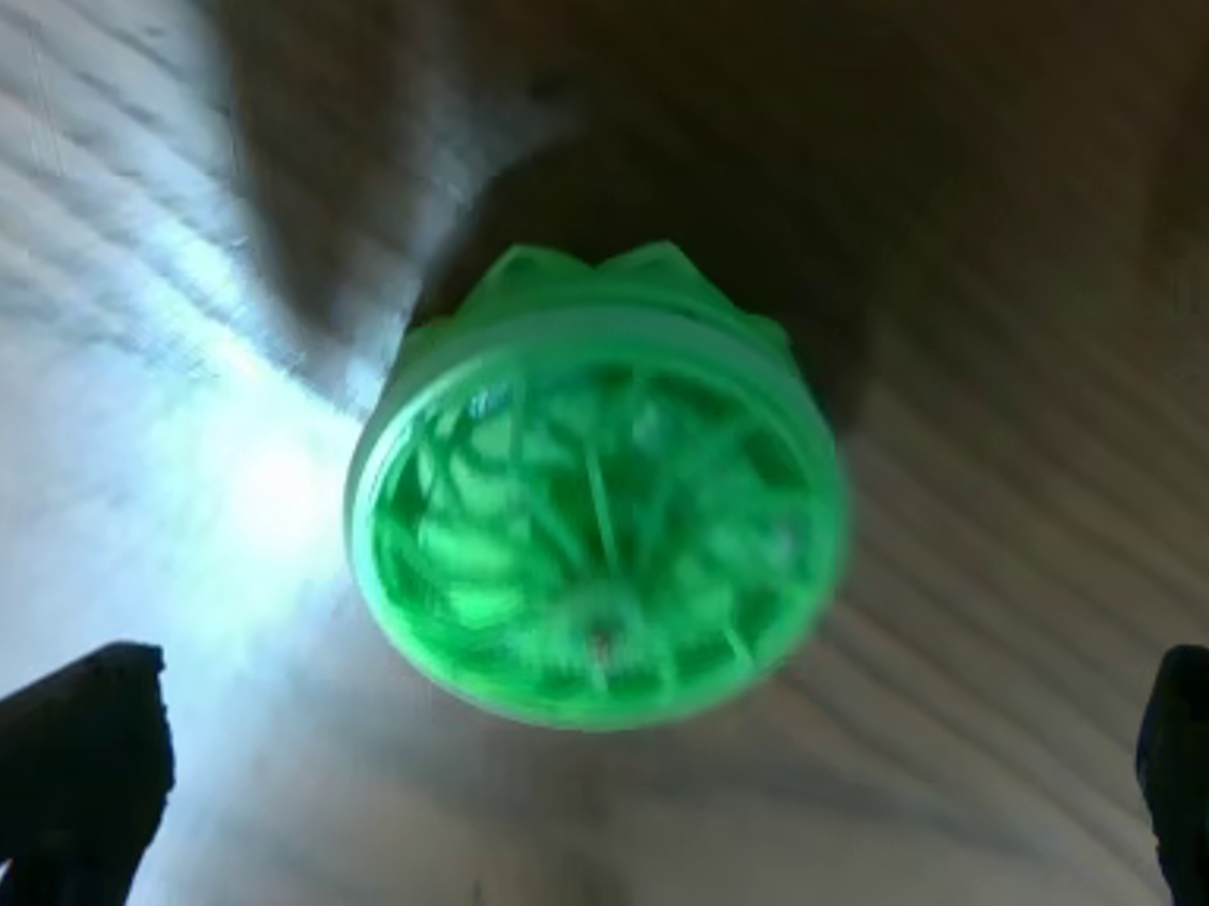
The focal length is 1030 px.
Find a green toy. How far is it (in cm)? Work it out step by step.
Position in the image: (602, 498)
Endpoints: (349, 498), (843, 477)
Size in the image = √((843 − 349)² + (498 − 477)²) = 494 px
True size ≈ 4.9 cm
Depth = focal length × true size ÷ size in the image = 1030 × 4.9 ÷ 494 = 10.2 cm
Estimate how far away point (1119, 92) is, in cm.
11.0
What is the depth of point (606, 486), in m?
0.099
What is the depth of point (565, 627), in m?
0.104
